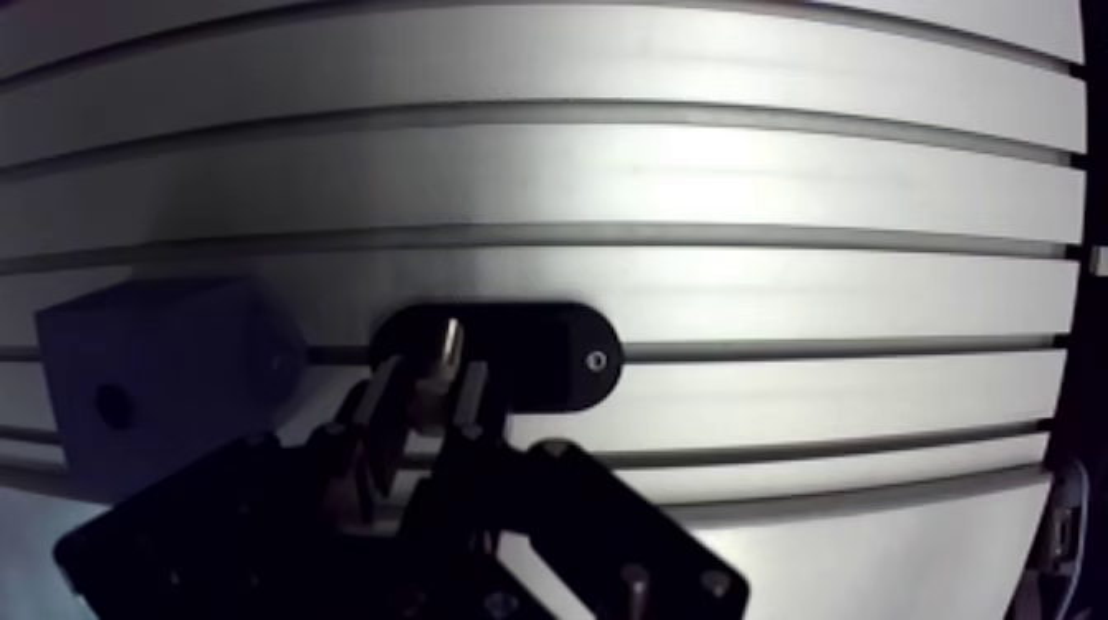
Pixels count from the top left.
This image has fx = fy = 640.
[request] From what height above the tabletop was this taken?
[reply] about 25.4 centimetres
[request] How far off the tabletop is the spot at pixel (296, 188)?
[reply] about 0.0 centimetres
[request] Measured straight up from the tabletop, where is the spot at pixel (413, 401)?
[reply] about 9.2 centimetres
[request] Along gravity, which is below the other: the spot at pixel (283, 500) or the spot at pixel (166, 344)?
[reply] the spot at pixel (166, 344)
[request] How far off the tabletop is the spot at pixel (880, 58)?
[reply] about 0.0 centimetres
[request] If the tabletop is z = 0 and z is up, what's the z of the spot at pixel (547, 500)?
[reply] about 14.2 centimetres
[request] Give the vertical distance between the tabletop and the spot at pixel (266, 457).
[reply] about 13.9 centimetres
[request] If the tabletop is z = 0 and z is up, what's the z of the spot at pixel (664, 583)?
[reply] about 17.1 centimetres
